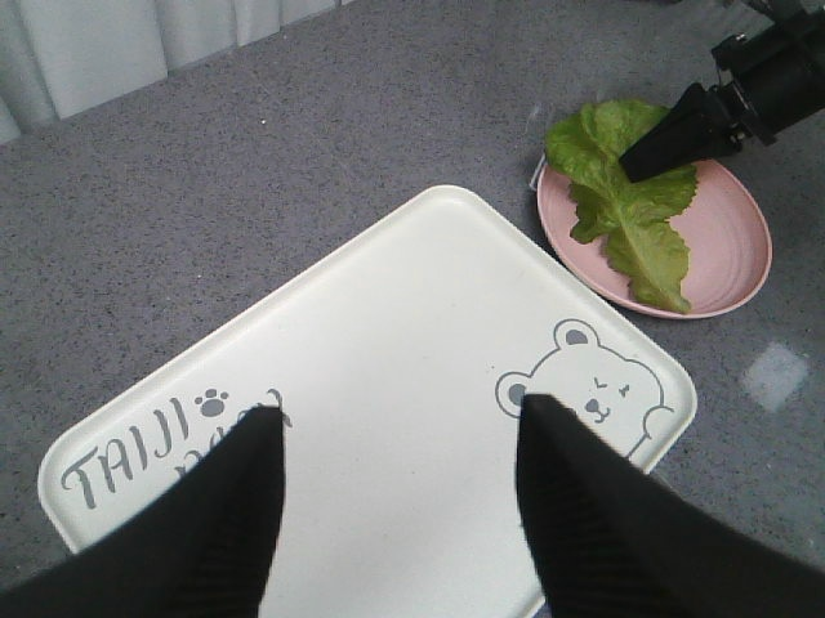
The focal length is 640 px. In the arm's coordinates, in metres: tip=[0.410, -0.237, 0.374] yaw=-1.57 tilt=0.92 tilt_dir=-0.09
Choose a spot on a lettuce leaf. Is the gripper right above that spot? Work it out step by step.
Lettuce leaf: pixel (628, 211)
Where the gripper would land: (322, 597)
Offset right in the image ≈ 0.223 m
Offset up in the image ≈ 0.275 m
Image right, in the arm's axes = (cos(yaw), sin(yaw)) = (cos(-1.57), sin(-1.57)) = (0.001, -1.000)
Image up, in the arm's axes = (-sin(yaw), cos(yaw)) = (1.000, 0.001)
Move = offset right × image right + offset up × image up = 0.223 × (0.001, -1.000) + 0.275 × (1.000, 0.001) = (0.275, -0.223) m
Goal = tip + move = (0.410, -0.237) + (0.275, -0.223) = (0.685, -0.460) m
Distance to move = √(0.275² + (-0.223)²) = 0.354 m
Lined up (within 0.02 m)? 0.354 ≥ 0.02, so no
